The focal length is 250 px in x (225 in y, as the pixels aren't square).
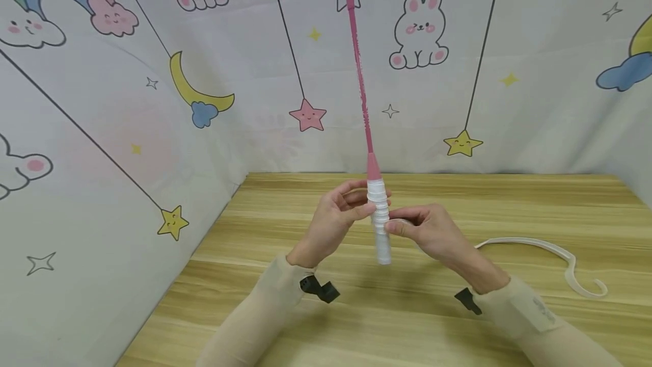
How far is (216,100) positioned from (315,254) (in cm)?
55.2

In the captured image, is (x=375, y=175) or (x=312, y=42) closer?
(x=375, y=175)

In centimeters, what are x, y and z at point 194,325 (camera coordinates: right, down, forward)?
(-25.7, 30.0, 47.2)

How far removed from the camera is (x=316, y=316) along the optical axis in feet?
1.486

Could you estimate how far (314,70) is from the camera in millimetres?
585

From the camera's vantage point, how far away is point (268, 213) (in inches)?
27.11

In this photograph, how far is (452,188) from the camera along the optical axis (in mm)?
631

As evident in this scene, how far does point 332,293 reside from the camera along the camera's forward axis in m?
0.373

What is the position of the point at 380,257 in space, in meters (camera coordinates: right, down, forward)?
(0.080, 0.131, 0.396)

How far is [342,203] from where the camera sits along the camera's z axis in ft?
1.303

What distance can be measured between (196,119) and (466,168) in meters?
0.728

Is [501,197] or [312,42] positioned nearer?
[312,42]

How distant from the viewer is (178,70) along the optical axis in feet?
1.939

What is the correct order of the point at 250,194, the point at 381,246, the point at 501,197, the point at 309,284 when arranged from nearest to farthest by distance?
the point at 309,284 < the point at 381,246 < the point at 501,197 < the point at 250,194

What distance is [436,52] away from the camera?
50.7 centimetres

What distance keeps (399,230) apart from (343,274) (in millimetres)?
199

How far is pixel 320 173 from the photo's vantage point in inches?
31.50

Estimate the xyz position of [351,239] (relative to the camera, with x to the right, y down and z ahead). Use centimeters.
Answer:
(4.9, 14.7, 58.4)

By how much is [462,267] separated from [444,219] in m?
0.073

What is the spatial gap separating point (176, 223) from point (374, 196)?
0.470 m

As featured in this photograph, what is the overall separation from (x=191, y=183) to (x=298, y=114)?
33.6 cm

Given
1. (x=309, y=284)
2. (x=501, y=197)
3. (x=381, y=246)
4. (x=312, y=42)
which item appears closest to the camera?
(x=309, y=284)

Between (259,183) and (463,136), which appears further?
(259,183)
